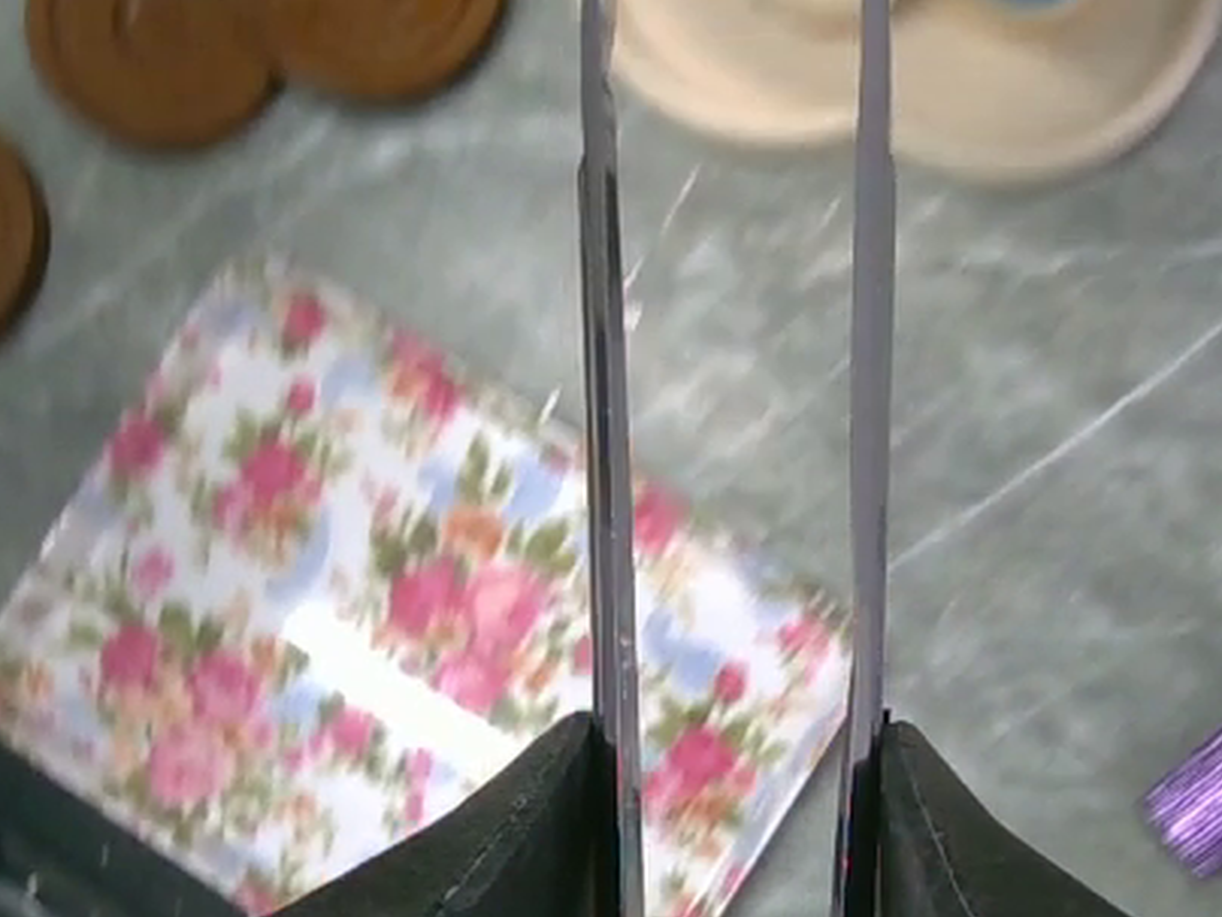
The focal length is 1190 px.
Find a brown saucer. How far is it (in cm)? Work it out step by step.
Pixel: (140, 43)
Endpoints: (31, 53), (227, 0)
Size in the image = √((227 - 31)² + (53 - 0)²) = 203 px
True size ≈ 8.1 cm
Distance = focal length × true size / size in the image = 1190 × 8.1 / 203 = 47.5 cm
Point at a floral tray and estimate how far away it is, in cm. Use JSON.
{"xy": [294, 618], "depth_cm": 46.2}
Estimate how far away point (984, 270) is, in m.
0.46
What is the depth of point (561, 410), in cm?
46.4
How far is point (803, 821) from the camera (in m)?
0.45
